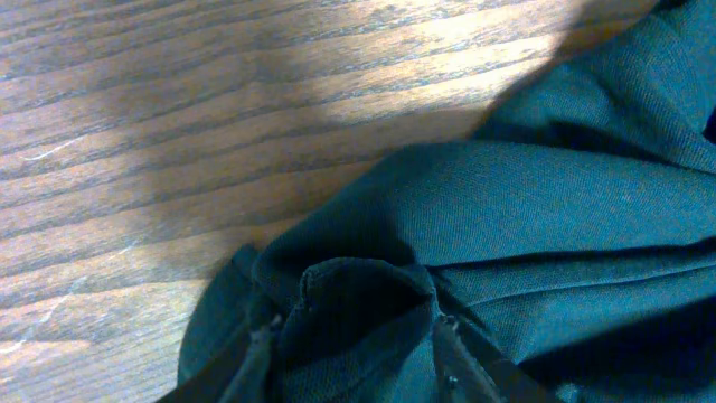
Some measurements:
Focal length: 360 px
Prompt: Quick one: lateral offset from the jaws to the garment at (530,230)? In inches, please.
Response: right by 2.3

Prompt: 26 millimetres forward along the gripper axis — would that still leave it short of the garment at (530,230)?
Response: Yes

